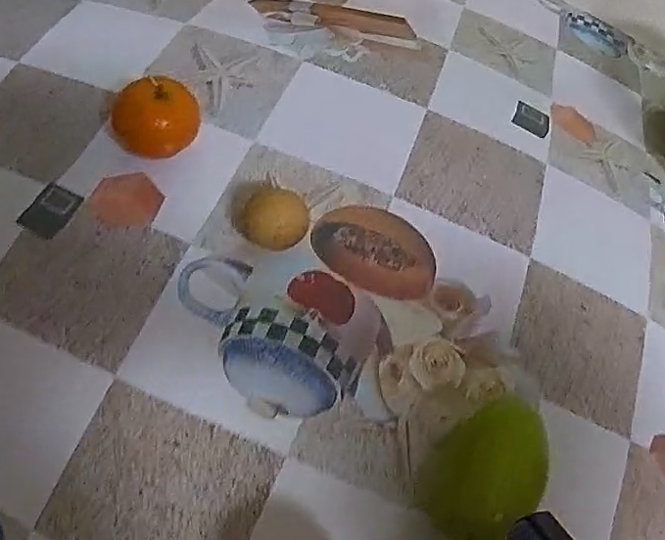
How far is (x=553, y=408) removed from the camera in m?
0.227

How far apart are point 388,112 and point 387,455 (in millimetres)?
166

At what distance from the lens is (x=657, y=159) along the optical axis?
12.82 inches

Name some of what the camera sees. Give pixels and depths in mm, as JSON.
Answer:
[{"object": "small yellow fruit", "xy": [269, 218], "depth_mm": 224}]

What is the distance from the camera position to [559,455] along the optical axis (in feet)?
0.714

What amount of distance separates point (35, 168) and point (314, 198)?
12.3 cm

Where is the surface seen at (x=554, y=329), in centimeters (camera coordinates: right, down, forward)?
(9.6, 2.3, 24.6)

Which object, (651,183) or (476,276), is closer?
(476,276)

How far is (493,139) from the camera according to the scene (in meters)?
0.295

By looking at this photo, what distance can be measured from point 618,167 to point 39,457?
31.5cm

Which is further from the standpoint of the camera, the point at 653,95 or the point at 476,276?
the point at 653,95

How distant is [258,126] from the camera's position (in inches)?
10.63

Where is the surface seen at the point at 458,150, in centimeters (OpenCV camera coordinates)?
(6.2, -5.9, 28.6)

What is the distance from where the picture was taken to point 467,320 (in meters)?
0.240

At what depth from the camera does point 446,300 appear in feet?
0.796

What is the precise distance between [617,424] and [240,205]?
0.183 metres

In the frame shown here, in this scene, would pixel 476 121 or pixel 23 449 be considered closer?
pixel 23 449

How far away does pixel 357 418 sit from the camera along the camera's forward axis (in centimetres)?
21.1
